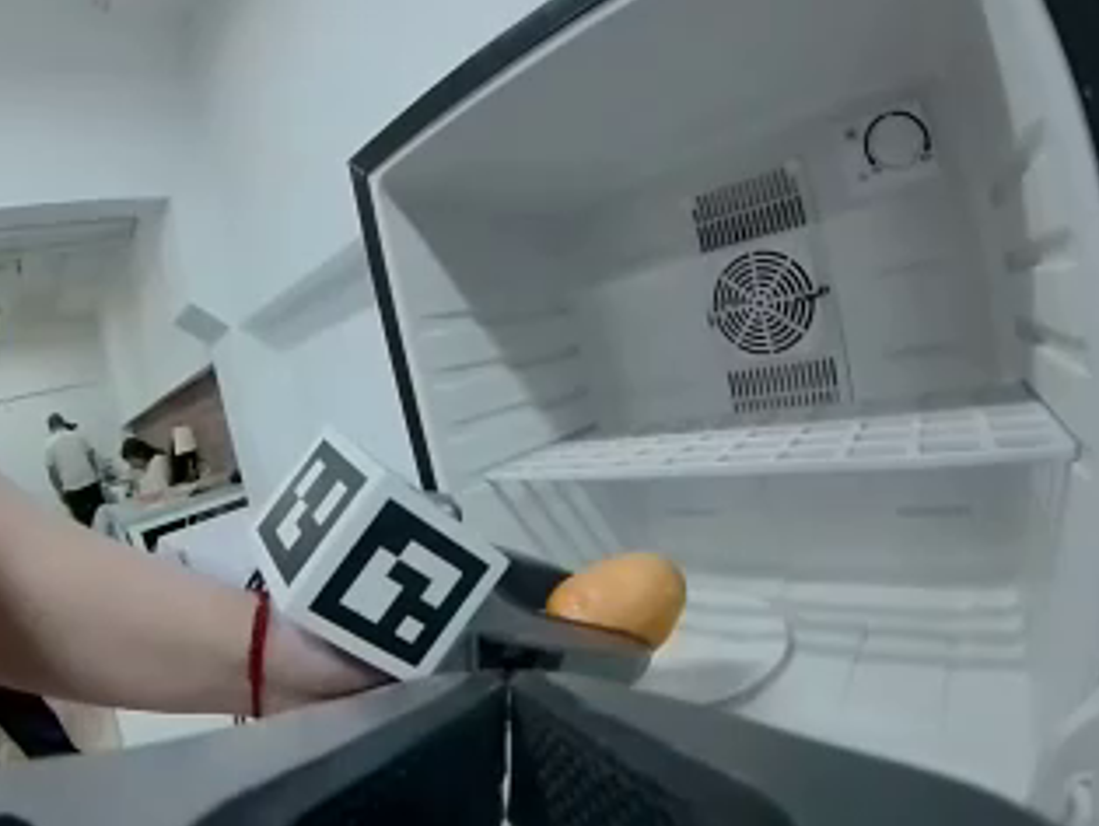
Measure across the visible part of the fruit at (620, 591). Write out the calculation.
Real size ≈ 6.8 cm
Edges: (570, 575), (683, 611)
Size in the image = √((683 - 570)² + (611 - 575)²) = 119 px
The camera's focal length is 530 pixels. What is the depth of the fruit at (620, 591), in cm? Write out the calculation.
Depth = focal length · real size / size in the image = 530 · 6.8 / 119 = 30.3 cm
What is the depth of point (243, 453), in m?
2.38
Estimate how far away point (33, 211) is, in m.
1.72
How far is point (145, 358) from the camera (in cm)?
328.2
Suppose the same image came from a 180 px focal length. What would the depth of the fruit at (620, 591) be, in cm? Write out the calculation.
Depth = focal length · real size / size in the image = 180 · 6.8 / 119 = 10.3 cm
